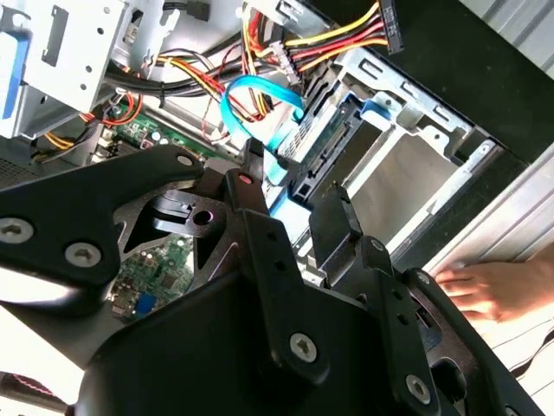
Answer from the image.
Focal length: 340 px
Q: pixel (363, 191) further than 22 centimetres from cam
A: yes
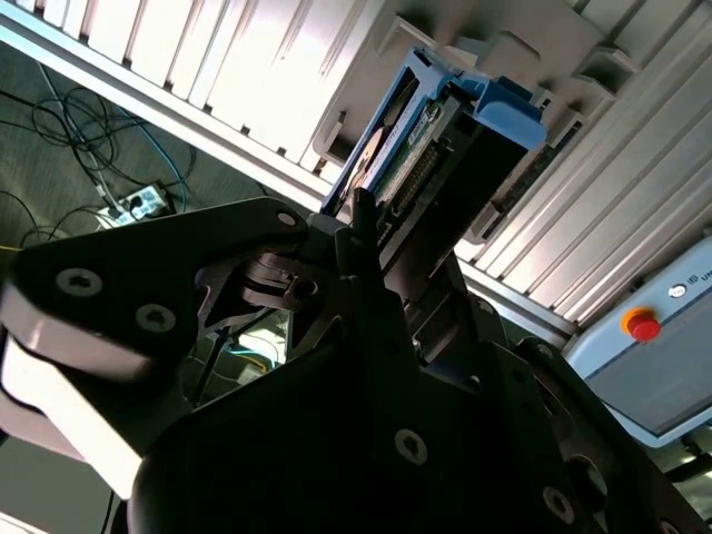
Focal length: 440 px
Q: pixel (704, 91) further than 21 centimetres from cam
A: yes
